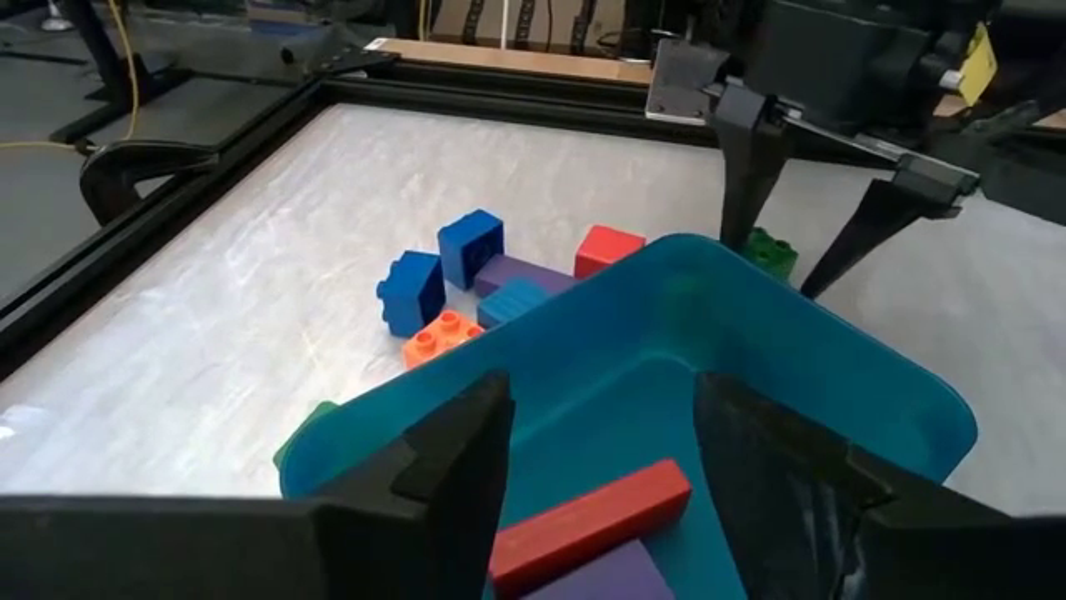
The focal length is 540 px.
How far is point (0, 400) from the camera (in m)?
0.241
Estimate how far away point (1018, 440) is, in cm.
23.8
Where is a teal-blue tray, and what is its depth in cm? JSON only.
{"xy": [683, 314], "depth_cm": 25.3}
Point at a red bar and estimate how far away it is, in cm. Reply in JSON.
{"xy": [557, 540], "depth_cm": 17.7}
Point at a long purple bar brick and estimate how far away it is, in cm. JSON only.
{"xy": [620, 575], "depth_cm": 17.8}
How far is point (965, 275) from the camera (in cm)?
32.6
